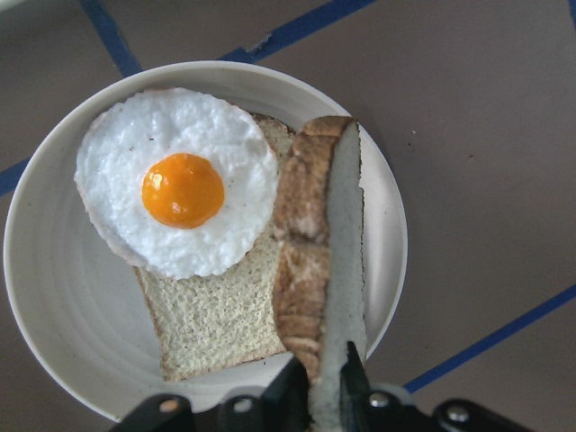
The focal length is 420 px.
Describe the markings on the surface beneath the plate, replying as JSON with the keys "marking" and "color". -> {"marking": "straight lines", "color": "blue"}
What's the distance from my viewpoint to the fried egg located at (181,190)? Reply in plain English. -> It's roughly 18.6 centimetres from the lens.
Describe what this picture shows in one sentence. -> A dark gripper holds a slice of bread upright over a white plate that has another slice of bread and a fried egg on it, on a brownish-grey surface marked with blue lines.
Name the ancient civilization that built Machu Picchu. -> Machu Picchu was built by the Inca.
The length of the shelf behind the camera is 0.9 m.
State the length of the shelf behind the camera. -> 0.9 m
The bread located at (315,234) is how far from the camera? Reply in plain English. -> Somewhere near 12.2 centimetres.
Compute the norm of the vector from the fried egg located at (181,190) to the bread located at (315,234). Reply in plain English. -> Roughly 8.7 centimetres.
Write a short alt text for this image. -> A gripper holding a bread slice above a plate with a fried egg and bread.
